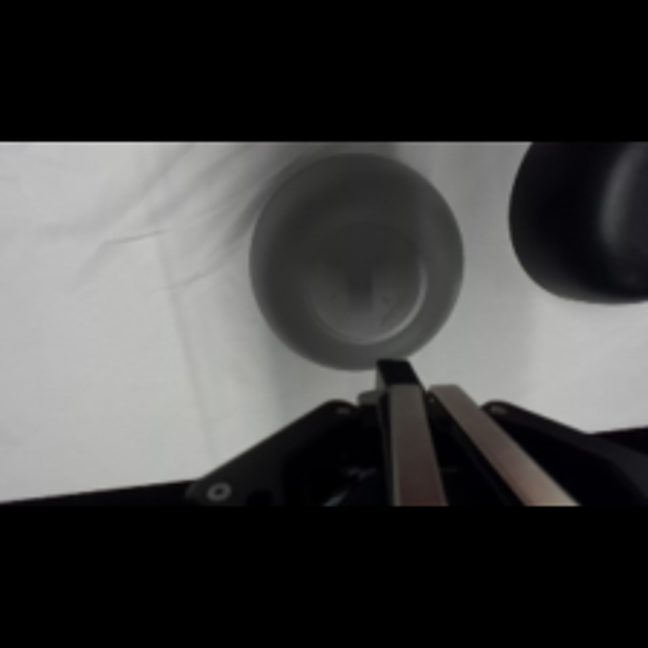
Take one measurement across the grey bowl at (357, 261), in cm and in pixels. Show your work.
Real size: about 15.5 cm
Opposite edges: (253, 261), (461, 261)
Size in pixels = 461 - 253 = 208 px
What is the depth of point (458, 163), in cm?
27.7
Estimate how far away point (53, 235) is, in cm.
27.8
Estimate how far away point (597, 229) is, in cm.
25.2
